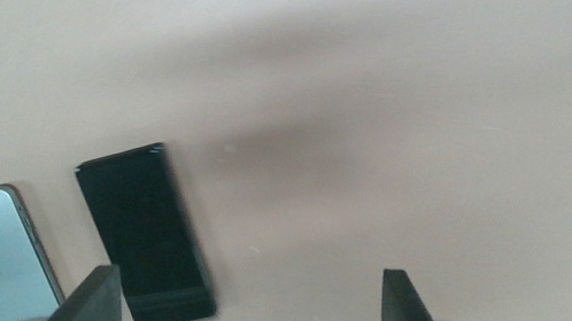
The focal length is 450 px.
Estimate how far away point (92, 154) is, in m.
0.347
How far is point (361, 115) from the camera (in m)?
0.344
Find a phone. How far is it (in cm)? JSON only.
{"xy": [128, 187], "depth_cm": 35.0}
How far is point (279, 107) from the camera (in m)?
0.341
